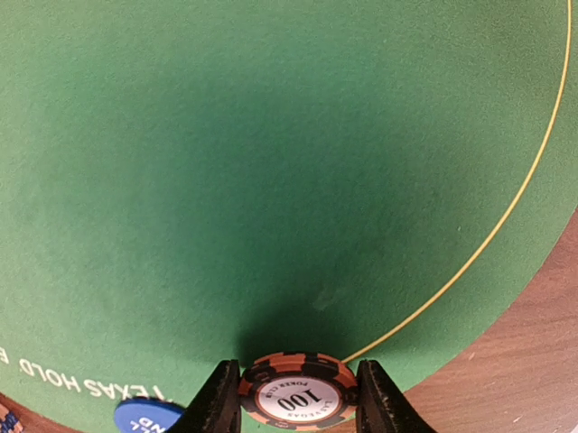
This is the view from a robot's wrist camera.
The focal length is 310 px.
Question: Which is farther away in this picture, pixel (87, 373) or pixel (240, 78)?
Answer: My answer is pixel (87, 373).

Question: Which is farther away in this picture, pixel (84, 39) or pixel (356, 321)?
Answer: My answer is pixel (356, 321).

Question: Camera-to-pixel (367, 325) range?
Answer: Roughly 0.096 m.

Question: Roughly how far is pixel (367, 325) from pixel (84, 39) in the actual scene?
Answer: Roughly 0.125 m.

